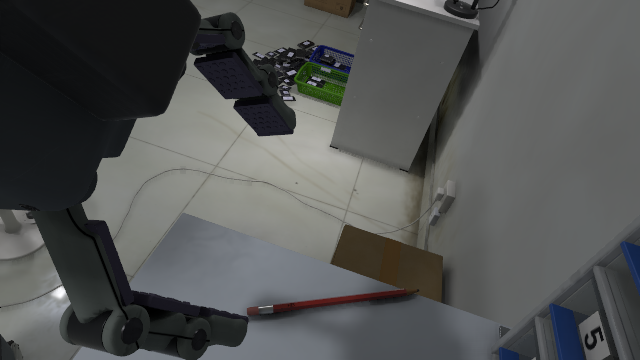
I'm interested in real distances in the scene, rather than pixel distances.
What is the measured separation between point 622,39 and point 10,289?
1.632 m

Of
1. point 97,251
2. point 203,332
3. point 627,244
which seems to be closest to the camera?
point 97,251

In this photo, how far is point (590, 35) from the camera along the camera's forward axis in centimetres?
78.6

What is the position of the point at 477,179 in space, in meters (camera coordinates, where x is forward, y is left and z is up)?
(1.182, -0.466, 0.001)

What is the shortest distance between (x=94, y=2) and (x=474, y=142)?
139.1cm

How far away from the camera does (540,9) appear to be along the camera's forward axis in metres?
1.130

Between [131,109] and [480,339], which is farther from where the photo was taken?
[480,339]

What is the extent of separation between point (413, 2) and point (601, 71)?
93.0 cm

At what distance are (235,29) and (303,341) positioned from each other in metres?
0.277

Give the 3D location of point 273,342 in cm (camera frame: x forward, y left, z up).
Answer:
(34.7, 4.0, -14.1)

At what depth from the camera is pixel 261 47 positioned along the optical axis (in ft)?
8.546

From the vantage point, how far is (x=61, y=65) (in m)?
0.078

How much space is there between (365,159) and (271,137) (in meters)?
0.475

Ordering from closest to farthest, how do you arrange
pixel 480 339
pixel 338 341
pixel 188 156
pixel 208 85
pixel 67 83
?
pixel 67 83, pixel 338 341, pixel 480 339, pixel 188 156, pixel 208 85

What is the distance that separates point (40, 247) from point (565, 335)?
149.9 cm

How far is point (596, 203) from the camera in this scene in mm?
594

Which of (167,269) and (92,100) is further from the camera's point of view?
(167,269)

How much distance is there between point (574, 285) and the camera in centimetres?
29.4

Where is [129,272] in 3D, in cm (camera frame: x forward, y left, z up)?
(131.1, 62.5, -30.4)

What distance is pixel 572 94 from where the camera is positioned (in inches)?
30.67

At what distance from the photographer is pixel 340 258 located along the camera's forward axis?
1.106 metres

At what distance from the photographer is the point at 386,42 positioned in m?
1.589

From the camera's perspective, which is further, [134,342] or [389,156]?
[389,156]
